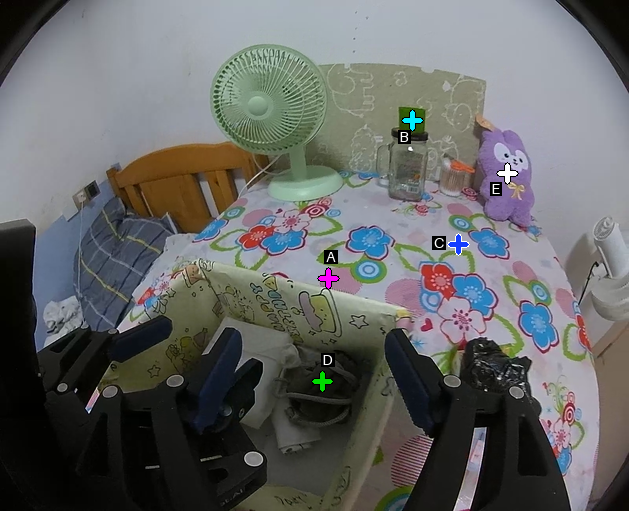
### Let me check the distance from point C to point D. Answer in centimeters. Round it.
31

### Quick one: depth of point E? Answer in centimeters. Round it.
34

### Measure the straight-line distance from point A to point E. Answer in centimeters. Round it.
42

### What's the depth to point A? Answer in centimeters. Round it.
32

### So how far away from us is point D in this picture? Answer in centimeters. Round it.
17

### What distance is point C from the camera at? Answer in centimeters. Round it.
34

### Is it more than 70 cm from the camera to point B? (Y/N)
N

